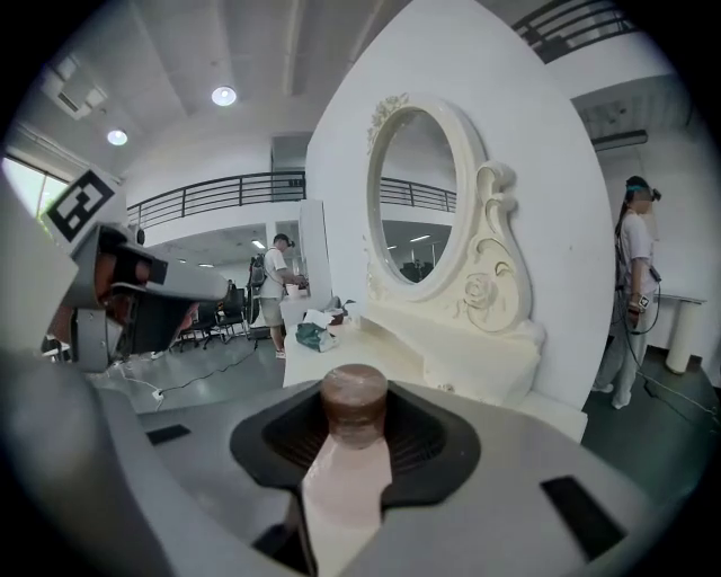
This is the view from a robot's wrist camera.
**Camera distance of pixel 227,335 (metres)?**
Around 2.819 m.

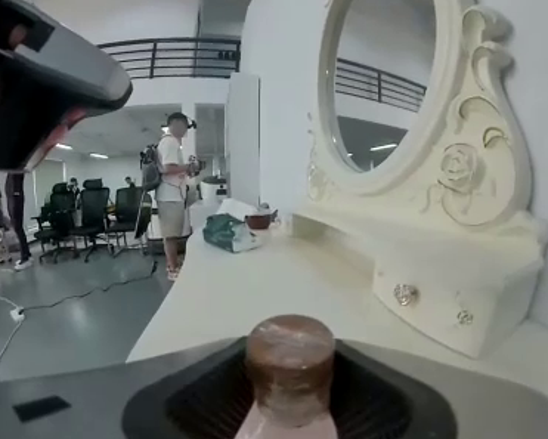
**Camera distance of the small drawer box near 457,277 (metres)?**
Around 0.160 m.

